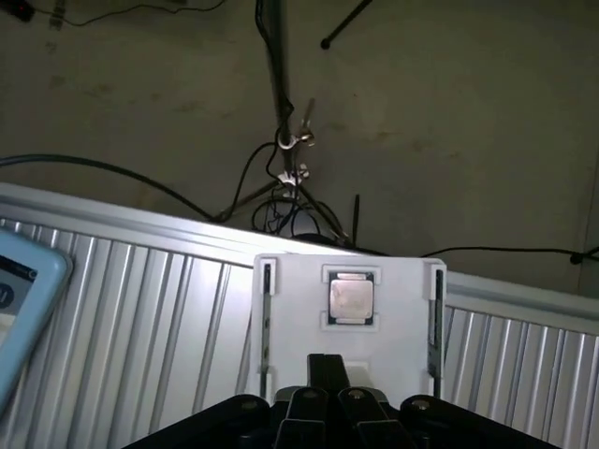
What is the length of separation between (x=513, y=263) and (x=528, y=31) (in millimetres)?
852

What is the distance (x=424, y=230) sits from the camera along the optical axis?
1243 mm

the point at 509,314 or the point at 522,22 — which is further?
the point at 522,22

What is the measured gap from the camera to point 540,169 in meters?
1.28

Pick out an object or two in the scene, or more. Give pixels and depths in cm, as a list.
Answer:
- white tray (393,281): 37.6 cm
- ram (267,323): 36.5 cm
- square chip (351,299): 36.2 cm

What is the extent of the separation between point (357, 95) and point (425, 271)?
3.427 ft

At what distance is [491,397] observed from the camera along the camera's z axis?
381 millimetres

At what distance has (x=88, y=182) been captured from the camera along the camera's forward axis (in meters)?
1.23

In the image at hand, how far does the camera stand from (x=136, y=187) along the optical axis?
1.23m

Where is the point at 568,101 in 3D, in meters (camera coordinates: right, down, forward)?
(0.971, -0.459, 1.311)

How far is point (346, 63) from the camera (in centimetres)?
128.9

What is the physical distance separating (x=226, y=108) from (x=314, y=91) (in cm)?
30.6

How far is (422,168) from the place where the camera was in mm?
1264

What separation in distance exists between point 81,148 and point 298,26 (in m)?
0.86

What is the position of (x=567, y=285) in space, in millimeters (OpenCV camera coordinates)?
(920, 195, 1247)

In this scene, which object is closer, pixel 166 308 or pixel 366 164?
pixel 166 308

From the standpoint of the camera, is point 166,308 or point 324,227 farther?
point 324,227

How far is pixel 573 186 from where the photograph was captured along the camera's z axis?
4.199 feet
